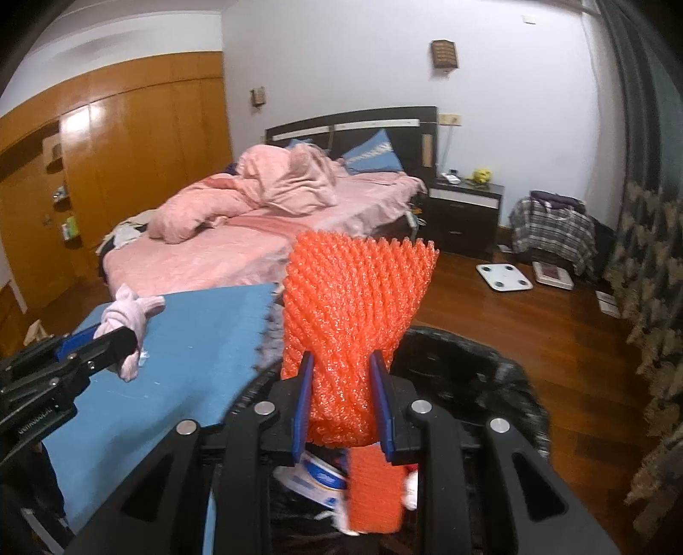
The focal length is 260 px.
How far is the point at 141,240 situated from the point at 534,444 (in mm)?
1786

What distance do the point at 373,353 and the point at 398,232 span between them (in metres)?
1.515

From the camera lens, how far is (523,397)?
0.209m

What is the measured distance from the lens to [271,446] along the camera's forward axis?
0.065 meters

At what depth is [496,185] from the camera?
1.539 metres

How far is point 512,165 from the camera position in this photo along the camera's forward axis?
1.423 meters

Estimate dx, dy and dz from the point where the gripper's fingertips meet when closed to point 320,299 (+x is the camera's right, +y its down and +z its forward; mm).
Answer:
(-13, -32, 15)

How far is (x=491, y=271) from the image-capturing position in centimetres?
142.9

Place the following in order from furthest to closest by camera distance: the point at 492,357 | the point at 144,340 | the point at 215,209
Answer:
the point at 215,209 → the point at 144,340 → the point at 492,357

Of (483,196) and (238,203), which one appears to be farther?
(483,196)

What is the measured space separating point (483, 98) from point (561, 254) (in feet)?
4.008

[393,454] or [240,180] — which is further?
[240,180]

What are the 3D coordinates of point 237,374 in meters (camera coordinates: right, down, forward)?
(-0.145, 0.116, 0.334)

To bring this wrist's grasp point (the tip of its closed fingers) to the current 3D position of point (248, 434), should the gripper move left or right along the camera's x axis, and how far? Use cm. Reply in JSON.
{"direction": "left", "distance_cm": 2.9}

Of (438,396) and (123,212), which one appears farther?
(123,212)

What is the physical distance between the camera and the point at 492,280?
134.9cm

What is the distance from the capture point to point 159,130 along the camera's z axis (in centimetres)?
215.6

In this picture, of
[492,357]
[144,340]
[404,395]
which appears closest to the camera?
[404,395]

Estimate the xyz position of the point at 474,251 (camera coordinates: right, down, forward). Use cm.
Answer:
(88.6, -26.7, 158.2)

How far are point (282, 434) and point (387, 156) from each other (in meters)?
1.990

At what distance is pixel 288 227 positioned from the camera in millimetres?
1015

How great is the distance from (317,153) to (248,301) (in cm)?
98.0

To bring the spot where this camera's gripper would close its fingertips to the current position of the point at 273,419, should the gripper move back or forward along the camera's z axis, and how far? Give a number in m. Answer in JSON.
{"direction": "back", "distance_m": 0.054}

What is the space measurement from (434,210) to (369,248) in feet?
5.373

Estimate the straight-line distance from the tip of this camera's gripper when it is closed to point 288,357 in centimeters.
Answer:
2.9

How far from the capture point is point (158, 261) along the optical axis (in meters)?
0.845

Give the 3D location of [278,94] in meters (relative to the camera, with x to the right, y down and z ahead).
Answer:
(-0.701, -2.191, 2.258)
